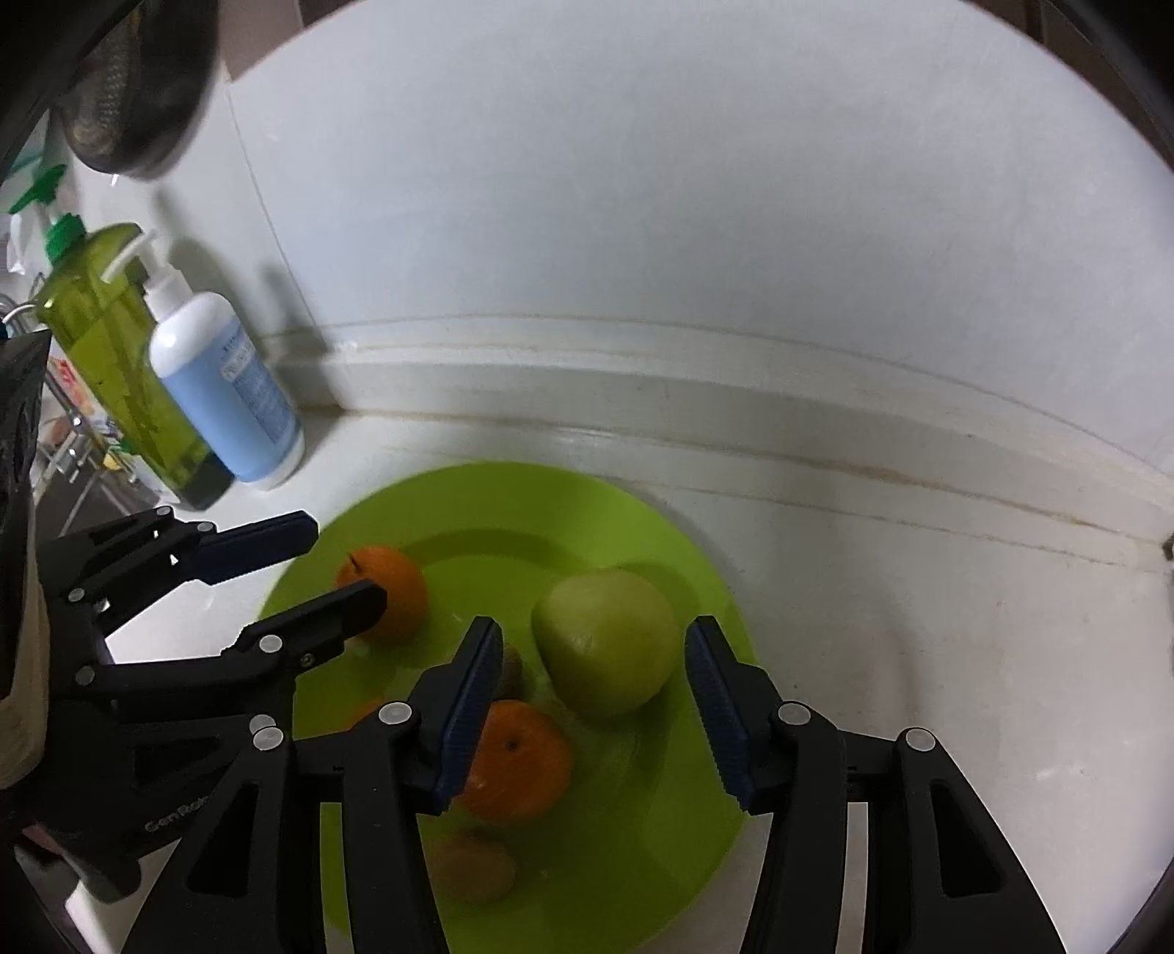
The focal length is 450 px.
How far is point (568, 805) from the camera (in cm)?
13.6
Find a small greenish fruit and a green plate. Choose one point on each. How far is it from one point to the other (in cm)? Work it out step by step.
Small greenish fruit: at (605, 627), depth: about 13.1 cm
Green plate: at (646, 823), depth: about 12.4 cm
Offset in the image plane: about 7.1 cm
Depth offset = 13.1 - 12.4 = 0.7 cm
Straight-line distance = sqrt(offset in the image plane^2 + depth offset^2) = sqrt(7.1^2 + 0.7^2) = 7.1 cm
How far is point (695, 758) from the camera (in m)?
0.134
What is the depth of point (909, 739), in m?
0.060
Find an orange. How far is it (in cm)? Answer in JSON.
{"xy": [523, 759], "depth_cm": 11.8}
